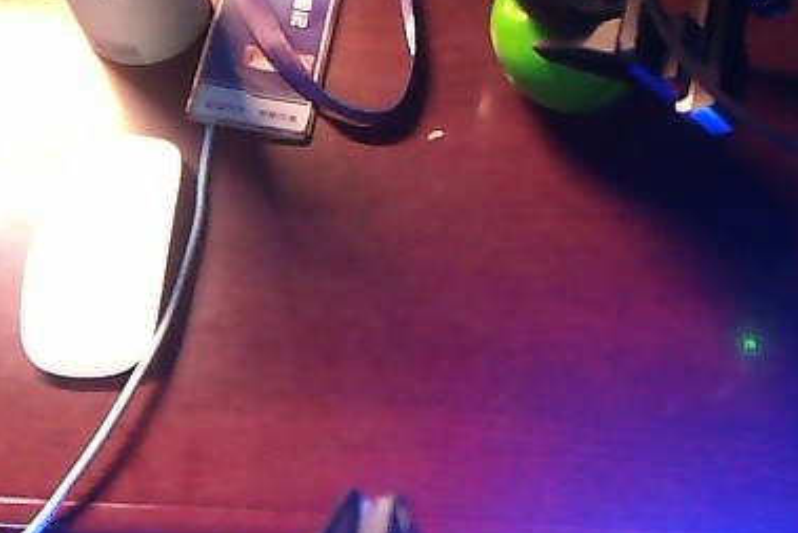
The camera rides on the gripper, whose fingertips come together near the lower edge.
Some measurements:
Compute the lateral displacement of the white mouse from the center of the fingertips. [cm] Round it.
left: 16
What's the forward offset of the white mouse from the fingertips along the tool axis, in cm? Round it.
27
